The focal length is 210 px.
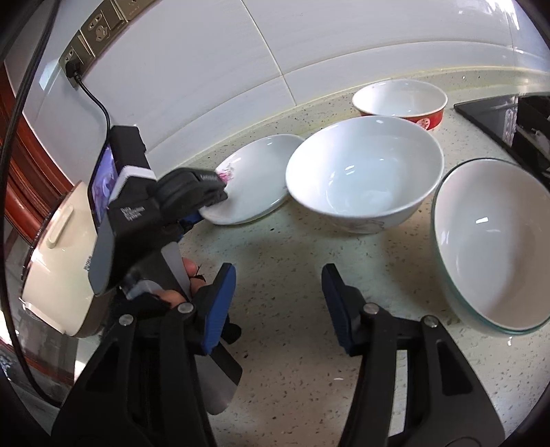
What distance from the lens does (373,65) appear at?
0.23 metres

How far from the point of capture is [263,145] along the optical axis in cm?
28.5

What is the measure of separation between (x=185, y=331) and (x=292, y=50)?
0.32 meters

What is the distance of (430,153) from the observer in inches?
4.42

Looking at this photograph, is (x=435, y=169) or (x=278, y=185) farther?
(x=278, y=185)

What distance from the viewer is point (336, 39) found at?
0.691ft

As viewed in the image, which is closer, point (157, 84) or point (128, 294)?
point (128, 294)

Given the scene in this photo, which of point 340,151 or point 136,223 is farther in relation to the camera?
point 340,151

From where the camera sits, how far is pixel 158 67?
220 millimetres

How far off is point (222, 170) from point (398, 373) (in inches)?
11.93

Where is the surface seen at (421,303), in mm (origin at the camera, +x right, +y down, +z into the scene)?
(94, 59, 106)

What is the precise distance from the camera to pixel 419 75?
9.01 inches

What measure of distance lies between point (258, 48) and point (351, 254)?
279 millimetres

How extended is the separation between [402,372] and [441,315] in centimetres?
4.4

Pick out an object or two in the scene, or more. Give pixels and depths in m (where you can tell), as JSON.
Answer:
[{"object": "glass-rimmed bowl", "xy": [492, 241]}, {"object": "large white bowl", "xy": [364, 172], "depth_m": 0.169}, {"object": "black hob", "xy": [498, 110]}, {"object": "red-sided bowl", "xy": [399, 100], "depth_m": 0.200}, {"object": "speckled counter", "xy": [292, 361], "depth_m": 0.118}, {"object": "cream rice cooker", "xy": [58, 261]}]

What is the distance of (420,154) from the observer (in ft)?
0.41

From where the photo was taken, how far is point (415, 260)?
12.7 cm

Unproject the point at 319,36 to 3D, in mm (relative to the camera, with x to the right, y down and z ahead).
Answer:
(57, -244, 210)
